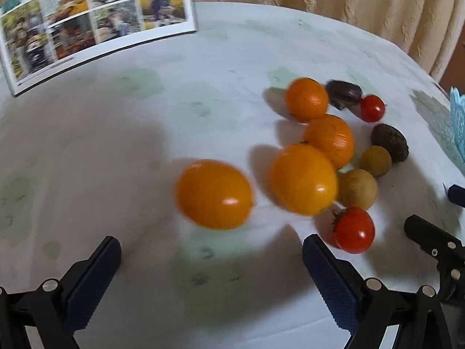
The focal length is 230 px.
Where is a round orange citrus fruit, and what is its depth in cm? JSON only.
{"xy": [214, 194], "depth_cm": 10.3}
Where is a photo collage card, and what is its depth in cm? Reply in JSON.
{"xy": [106, 7], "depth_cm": 21.9}
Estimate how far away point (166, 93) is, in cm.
19.6
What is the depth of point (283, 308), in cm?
9.6
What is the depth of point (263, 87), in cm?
20.5
